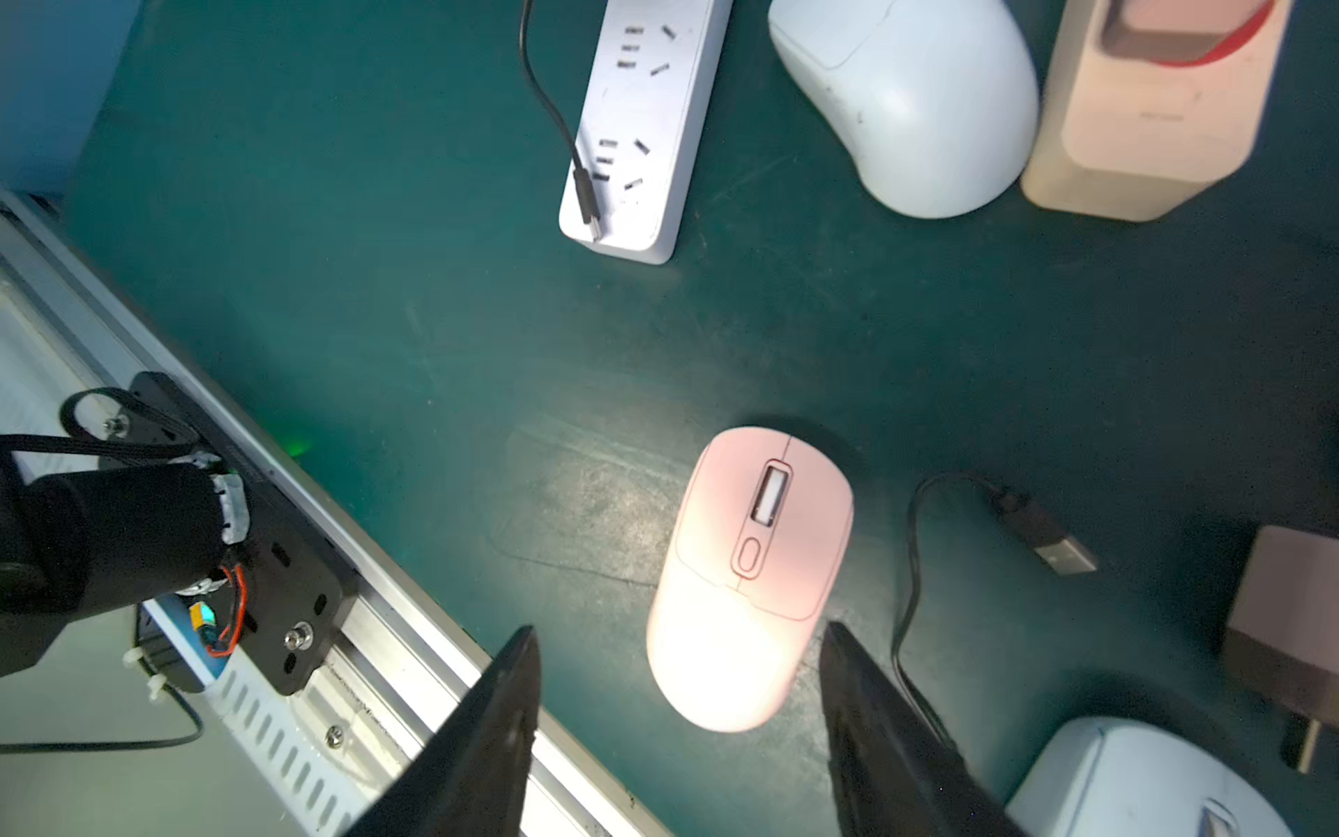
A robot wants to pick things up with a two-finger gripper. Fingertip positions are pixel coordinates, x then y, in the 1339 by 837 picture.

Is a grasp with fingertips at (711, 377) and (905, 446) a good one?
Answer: No

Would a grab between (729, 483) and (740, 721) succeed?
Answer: No

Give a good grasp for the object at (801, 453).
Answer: [[654, 522], [846, 616]]

